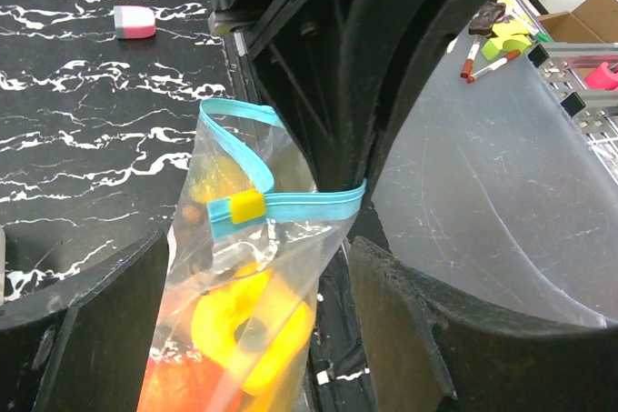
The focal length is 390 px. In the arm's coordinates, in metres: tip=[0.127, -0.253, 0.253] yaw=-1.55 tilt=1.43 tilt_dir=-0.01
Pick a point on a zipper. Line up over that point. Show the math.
Zipper: pixel (297, 201)
Going straight down, the gripper lands at: (207, 356)
Error right in the picture ~ 0.014 m
Error up in the picture ~ 0.018 m
Picture right, in the arm's axes = (cos(yaw), sin(yaw)) = (cos(-1.55), sin(-1.55)) = (0.021, -1.000)
Picture up, in the arm's axes = (-sin(yaw), cos(yaw)) = (1.000, 0.021)
Move = error right * picture right + error up * picture up = 0.014 * (0.021, -1.000) + 0.018 * (1.000, 0.021) = (0.018, -0.014) m
Goal = tip + move = (0.127, -0.253) + (0.018, -0.014) = (0.145, -0.267) m
Distance to move = sqrt(0.018**2 + (-0.014)**2) = 0.023 m
Already lined up (within 0.02 m)? 0.023 >= 0.02, so no
